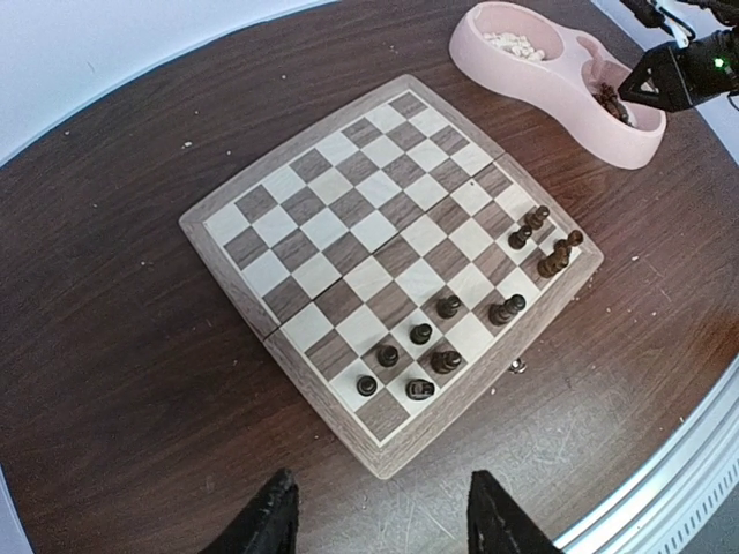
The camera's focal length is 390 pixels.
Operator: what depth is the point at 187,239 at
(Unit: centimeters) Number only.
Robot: 34.1
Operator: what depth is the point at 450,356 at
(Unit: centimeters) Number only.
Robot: 29.2
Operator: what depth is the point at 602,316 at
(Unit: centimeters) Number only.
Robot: 34.0
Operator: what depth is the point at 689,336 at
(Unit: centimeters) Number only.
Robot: 34.0
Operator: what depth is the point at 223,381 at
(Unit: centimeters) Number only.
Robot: 30.5
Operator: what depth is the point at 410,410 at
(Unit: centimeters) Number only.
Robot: 28.4
